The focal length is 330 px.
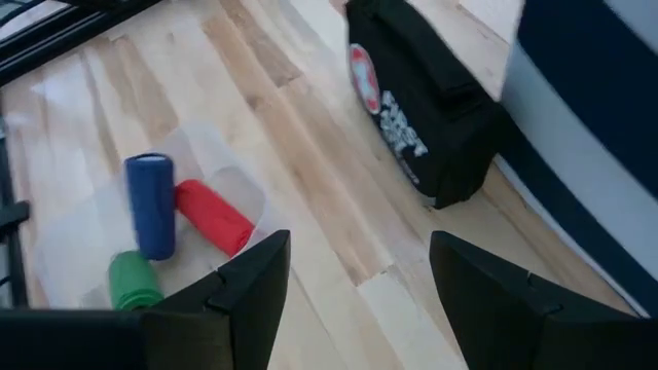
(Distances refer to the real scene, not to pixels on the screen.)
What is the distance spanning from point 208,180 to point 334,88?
0.620 feet

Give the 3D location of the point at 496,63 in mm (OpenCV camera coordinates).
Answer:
(196, -146, 391)

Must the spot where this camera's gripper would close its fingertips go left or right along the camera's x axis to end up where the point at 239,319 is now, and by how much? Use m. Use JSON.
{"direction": "left", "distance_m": 0.028}

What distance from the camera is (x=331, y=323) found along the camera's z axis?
1.006 ft

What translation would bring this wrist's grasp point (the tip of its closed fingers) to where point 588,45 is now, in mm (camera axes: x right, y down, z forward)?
(119, -89, 57)

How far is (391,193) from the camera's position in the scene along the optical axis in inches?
13.69

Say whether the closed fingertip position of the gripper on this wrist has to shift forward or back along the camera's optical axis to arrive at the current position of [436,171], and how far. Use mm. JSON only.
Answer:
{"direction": "forward", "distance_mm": 142}

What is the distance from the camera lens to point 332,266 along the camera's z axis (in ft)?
1.073

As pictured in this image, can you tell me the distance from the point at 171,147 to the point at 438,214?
0.330 meters

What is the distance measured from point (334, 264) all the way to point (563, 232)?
20.7 centimetres

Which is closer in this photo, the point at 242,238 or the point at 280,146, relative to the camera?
the point at 242,238

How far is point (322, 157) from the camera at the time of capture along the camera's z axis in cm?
37.8

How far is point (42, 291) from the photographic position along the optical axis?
36.9 cm

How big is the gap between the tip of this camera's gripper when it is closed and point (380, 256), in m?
0.224

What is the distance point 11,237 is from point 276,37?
0.420 metres

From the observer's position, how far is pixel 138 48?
508mm

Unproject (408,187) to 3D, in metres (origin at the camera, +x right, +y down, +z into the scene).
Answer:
(0.082, 0.001, 0.347)

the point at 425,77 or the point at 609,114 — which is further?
the point at 425,77

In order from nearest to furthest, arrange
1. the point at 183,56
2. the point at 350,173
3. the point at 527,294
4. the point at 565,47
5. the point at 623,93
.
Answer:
1. the point at 527,294
2. the point at 623,93
3. the point at 565,47
4. the point at 350,173
5. the point at 183,56

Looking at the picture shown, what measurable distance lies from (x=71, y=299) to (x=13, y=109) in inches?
13.34

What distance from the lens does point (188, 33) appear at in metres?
0.503

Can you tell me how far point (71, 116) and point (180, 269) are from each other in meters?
0.308

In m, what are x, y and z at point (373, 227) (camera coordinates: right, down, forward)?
(0.044, 0.041, 0.336)

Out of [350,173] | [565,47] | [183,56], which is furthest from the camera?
[183,56]

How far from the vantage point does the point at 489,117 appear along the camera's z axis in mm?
221

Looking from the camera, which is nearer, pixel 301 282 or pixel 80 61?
pixel 301 282

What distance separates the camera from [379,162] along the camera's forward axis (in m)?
0.364
